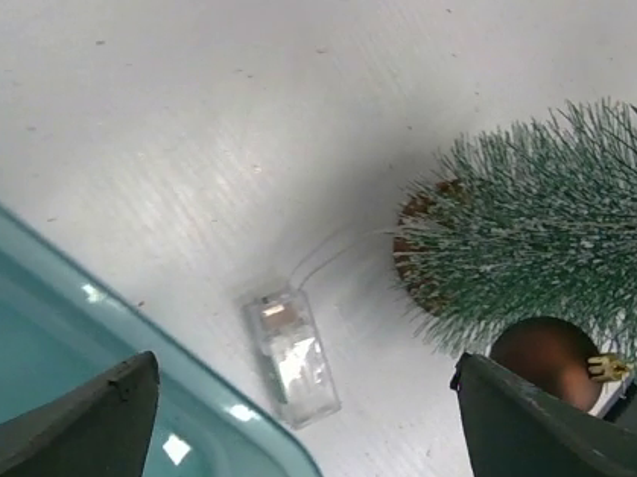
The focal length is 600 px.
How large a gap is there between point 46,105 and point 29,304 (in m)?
0.098

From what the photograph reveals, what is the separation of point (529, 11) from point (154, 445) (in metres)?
0.377

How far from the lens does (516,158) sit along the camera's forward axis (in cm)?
30.7

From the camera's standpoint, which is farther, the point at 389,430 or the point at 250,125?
the point at 389,430

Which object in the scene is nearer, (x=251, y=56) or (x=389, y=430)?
(x=251, y=56)

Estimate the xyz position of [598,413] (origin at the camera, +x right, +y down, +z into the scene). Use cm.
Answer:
(23.0, 14.4, 47.8)

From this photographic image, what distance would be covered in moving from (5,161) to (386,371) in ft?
0.820

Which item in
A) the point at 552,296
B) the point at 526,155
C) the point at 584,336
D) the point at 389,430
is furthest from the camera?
the point at 389,430

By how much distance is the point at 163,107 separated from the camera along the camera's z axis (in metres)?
0.322

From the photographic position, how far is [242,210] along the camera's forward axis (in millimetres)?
341

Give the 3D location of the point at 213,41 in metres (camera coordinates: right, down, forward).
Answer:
(-0.057, -0.106, 0.334)

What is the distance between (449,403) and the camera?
0.406 meters

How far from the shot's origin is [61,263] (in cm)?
22.2

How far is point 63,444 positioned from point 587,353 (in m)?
0.208

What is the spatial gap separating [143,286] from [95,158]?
0.070 meters

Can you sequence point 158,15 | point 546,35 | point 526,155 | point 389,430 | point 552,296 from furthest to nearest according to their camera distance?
point 546,35 > point 389,430 > point 158,15 > point 526,155 > point 552,296

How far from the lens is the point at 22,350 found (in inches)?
11.35

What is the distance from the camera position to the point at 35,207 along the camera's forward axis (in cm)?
29.4

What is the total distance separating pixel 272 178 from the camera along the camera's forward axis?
349 millimetres

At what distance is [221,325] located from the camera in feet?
1.100

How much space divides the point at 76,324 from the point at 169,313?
48 mm

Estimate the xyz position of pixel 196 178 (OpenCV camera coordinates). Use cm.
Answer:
(-6.6, -3.2, 32.9)
